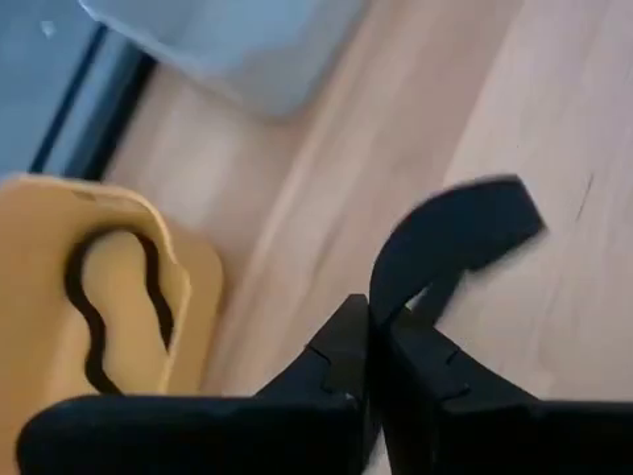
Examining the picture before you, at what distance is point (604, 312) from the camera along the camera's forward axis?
8.18 inches

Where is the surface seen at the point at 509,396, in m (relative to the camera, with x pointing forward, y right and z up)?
(0.059, 0.027, -0.022)

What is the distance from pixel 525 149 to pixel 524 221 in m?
0.166

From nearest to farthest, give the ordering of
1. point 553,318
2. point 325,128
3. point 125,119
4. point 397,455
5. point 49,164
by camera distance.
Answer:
1. point 397,455
2. point 553,318
3. point 325,128
4. point 125,119
5. point 49,164

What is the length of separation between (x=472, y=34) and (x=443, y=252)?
217mm

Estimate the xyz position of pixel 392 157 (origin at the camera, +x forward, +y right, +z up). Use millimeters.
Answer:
(259, 46, 48)

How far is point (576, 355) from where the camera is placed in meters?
0.208

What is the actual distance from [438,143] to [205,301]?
16.5 cm

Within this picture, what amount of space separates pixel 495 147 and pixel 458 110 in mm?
32

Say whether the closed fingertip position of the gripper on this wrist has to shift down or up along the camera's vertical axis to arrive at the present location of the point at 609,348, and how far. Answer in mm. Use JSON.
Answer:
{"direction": "down", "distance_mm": 35}

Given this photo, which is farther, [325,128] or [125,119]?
[125,119]

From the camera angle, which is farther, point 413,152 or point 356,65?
point 356,65

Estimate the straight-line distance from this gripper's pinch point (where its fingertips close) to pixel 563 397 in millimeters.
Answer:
159

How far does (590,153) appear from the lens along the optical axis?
22.4cm

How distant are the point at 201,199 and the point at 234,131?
0.173ft

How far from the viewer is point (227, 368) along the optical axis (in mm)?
267

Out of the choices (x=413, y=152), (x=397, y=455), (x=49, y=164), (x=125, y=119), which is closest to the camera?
(x=397, y=455)

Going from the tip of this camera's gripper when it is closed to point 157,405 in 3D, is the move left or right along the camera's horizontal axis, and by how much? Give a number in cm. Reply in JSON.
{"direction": "left", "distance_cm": 2.7}

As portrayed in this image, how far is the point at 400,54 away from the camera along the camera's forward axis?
270 mm

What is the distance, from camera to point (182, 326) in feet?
0.739

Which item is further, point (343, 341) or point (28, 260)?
point (28, 260)

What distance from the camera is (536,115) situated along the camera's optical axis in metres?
0.237

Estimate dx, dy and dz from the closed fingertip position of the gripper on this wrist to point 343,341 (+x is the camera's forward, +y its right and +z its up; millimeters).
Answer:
(-30, -9, 1)

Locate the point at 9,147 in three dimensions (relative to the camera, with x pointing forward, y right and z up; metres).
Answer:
(1.627, -1.148, 0.338)

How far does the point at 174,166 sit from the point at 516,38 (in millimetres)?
238

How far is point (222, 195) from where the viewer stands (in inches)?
11.47

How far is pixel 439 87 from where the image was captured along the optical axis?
258mm
